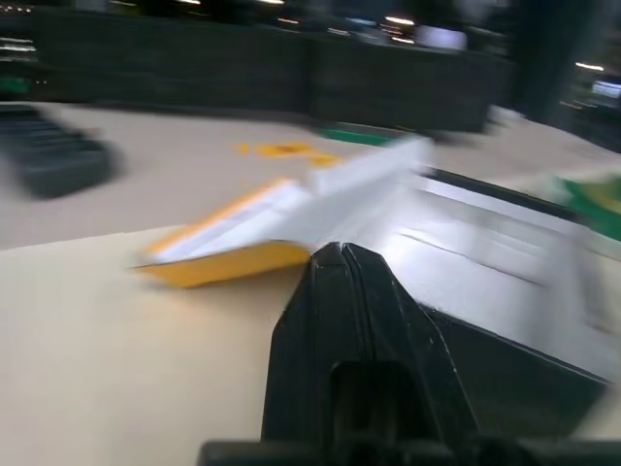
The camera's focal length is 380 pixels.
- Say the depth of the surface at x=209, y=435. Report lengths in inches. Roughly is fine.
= 7
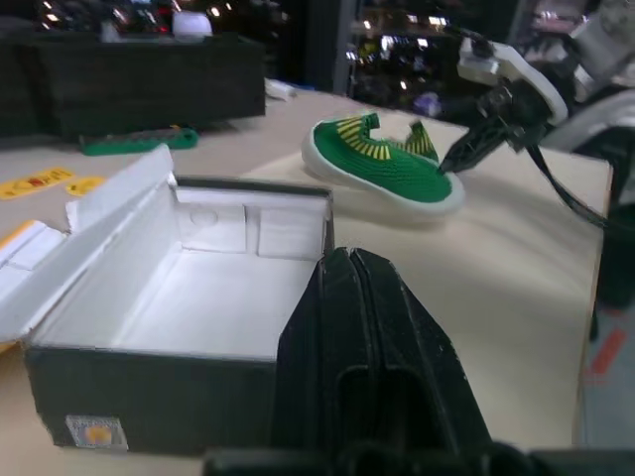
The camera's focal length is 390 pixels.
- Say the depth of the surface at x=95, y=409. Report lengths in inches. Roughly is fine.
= 7
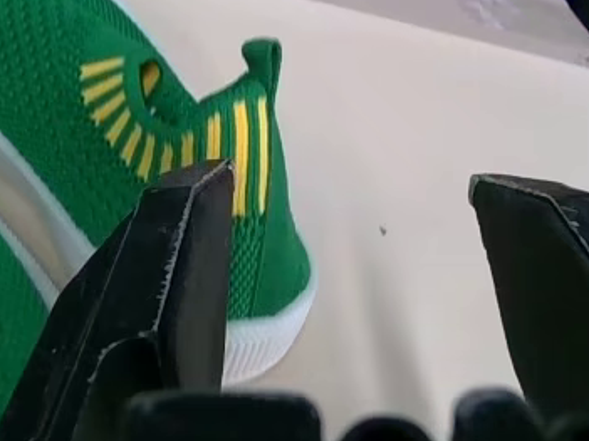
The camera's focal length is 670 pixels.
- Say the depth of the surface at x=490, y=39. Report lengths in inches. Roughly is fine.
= 16
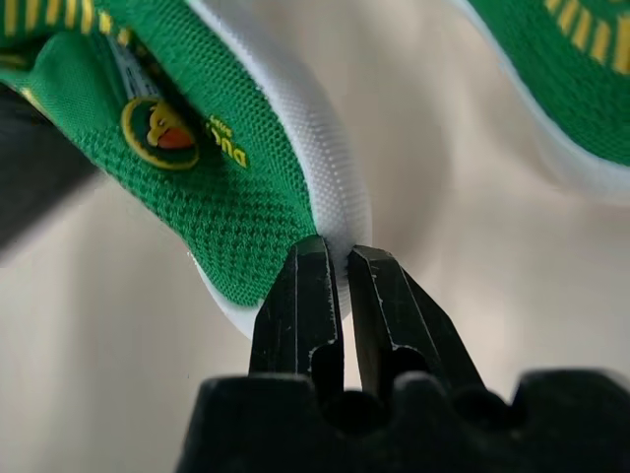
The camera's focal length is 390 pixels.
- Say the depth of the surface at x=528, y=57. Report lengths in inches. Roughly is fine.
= 5
